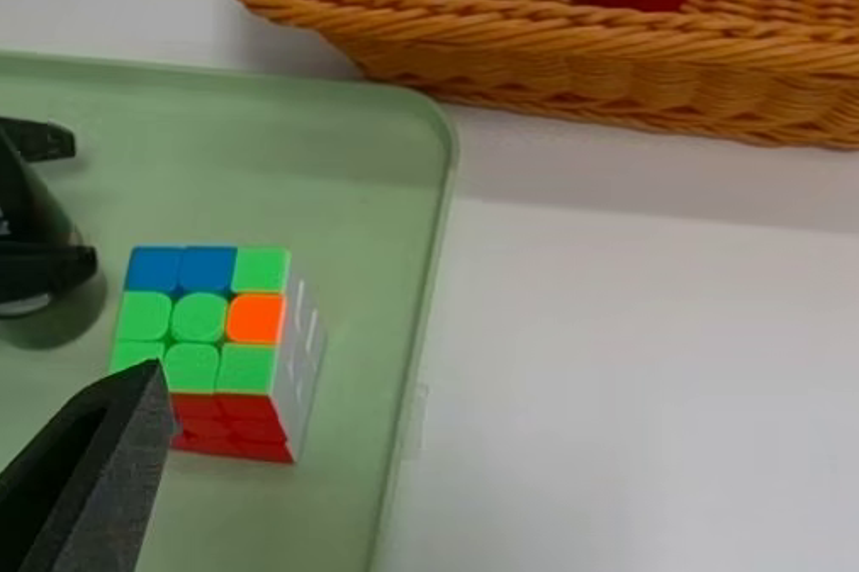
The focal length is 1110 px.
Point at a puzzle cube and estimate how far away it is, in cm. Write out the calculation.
Pixel: (214, 297)
Edges: (206, 454), (229, 246)
Span in the image = sqrt((229 - 206)**2 + (454 - 246)**2) = 209 px
True span ~ 7.4 cm
Distance = focal length * true span / span in the image = 1110 * 7.4 / 209 = 39.3 cm
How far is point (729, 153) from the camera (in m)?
0.454
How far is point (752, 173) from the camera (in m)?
0.450
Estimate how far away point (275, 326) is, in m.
0.361
